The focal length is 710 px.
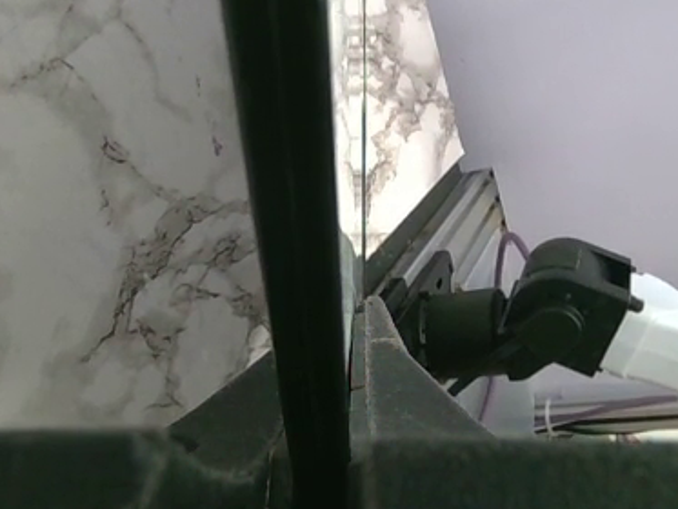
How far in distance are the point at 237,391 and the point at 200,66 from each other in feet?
0.875

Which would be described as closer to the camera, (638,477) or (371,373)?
(638,477)

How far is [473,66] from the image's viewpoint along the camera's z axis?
726 mm

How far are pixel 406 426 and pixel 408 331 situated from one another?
419mm

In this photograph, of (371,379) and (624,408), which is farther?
(624,408)

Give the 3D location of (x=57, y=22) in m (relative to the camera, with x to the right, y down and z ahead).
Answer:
(-0.102, -0.084, 0.259)

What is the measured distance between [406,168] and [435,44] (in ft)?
0.618

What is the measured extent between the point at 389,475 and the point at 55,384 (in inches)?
9.02

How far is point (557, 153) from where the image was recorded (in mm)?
733

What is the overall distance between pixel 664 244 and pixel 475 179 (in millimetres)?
211

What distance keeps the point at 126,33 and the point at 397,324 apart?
0.911 ft

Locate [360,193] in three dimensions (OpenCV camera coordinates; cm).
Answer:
(1.5, -4.1, 47.6)

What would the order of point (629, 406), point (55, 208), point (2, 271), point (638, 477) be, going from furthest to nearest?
point (629, 406) → point (55, 208) → point (2, 271) → point (638, 477)

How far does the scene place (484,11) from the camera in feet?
2.300

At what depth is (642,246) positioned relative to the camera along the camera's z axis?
29.13 inches

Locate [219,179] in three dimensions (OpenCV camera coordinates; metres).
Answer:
(-0.056, -0.036, 0.337)

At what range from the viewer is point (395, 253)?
1.725 ft

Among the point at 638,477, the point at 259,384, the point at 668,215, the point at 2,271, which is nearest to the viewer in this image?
the point at 638,477

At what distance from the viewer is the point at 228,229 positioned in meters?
0.338

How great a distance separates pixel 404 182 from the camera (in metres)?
0.558

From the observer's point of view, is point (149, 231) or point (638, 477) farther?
point (149, 231)

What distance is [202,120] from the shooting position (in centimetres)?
33.1

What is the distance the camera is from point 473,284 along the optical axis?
2.242ft
